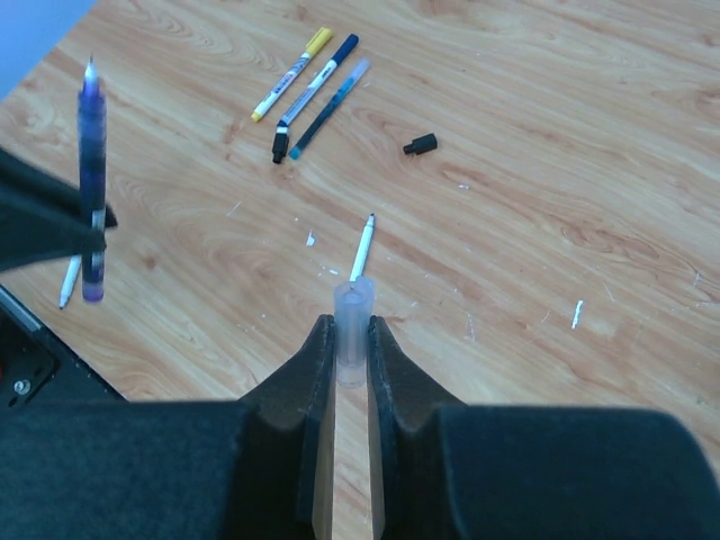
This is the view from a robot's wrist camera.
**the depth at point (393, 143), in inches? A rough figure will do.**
Depth: 18in.

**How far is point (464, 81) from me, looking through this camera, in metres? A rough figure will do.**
It's 0.47m away.

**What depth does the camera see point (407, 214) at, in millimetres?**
Depth: 429mm.

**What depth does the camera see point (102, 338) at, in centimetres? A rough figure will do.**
44cm or so.

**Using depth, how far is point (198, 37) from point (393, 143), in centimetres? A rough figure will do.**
approx 30cm

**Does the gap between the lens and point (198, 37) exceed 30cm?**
yes

